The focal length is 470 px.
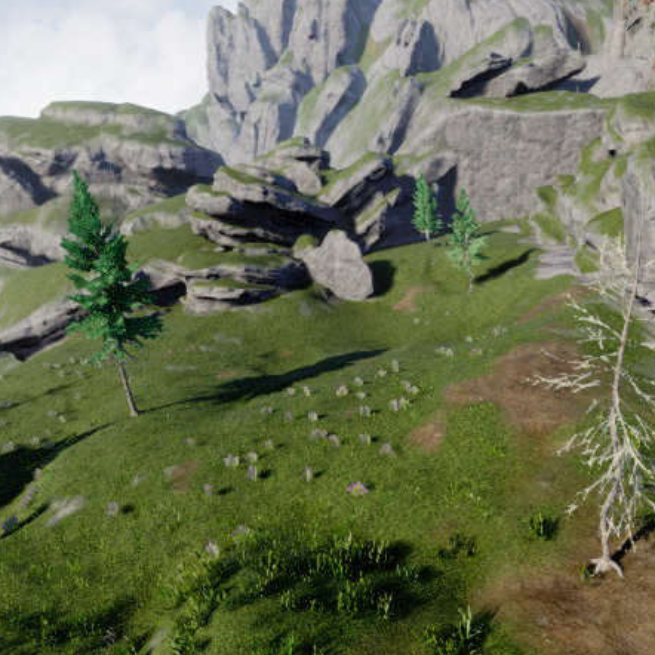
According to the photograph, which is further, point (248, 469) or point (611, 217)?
point (611, 217)

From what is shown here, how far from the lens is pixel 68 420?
3348cm

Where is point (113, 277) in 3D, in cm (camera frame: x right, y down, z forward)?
(-1255, -296, 2664)

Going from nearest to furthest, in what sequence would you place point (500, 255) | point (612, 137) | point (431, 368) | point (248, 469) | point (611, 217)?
point (248, 469), point (431, 368), point (611, 217), point (612, 137), point (500, 255)

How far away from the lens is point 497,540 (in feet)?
49.4

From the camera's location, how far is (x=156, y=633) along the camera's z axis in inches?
567

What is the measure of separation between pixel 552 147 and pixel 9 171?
77.2 meters

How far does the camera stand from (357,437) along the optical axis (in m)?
21.4

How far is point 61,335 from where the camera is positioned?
55229mm

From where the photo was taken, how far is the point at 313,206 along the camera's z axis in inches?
2387

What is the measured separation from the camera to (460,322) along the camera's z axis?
159 ft

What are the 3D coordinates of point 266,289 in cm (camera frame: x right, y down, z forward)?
(-728, -455, 5428)

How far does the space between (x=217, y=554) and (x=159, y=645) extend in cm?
332

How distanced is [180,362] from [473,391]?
26.4m

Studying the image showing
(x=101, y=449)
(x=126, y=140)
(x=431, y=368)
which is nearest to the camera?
(x=101, y=449)

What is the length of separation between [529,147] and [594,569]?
65082 mm

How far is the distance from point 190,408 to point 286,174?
48.3 meters

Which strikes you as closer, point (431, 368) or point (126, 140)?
point (431, 368)

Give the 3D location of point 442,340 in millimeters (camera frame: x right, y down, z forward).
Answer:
(10589, 971, 45716)

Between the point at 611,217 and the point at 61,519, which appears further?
the point at 611,217

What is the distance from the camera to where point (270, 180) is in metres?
58.4

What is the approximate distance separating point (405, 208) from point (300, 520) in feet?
206

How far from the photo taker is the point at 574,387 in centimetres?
2228
